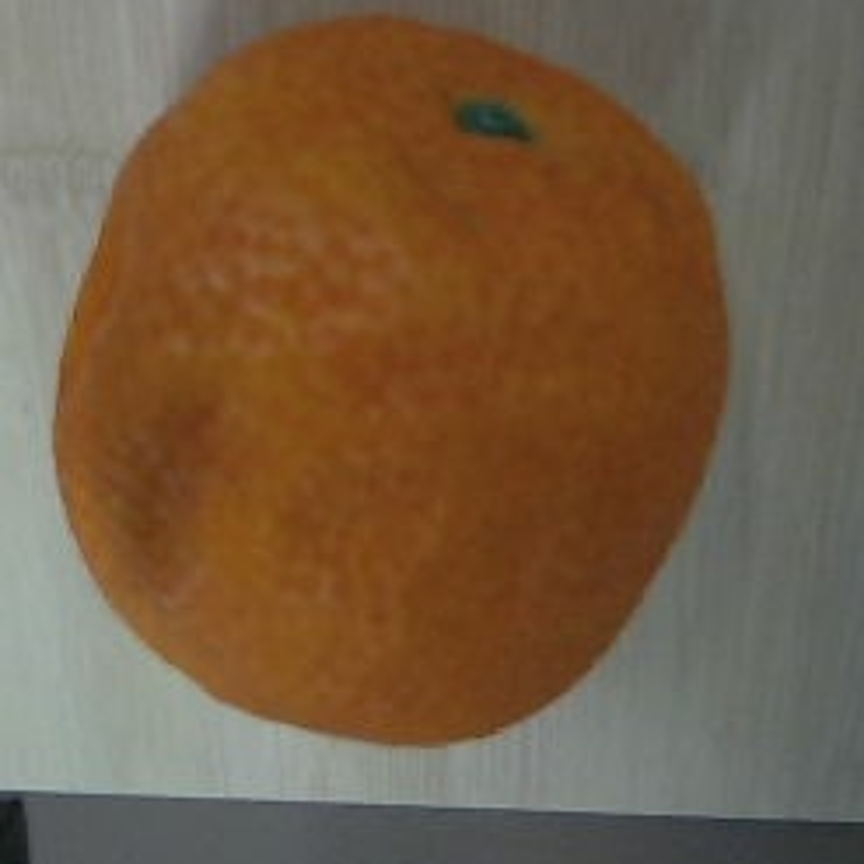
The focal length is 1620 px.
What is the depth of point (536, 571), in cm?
16.7
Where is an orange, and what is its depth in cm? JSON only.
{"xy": [393, 372], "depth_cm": 15.9}
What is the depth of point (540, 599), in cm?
16.9
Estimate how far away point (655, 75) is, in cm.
19.4
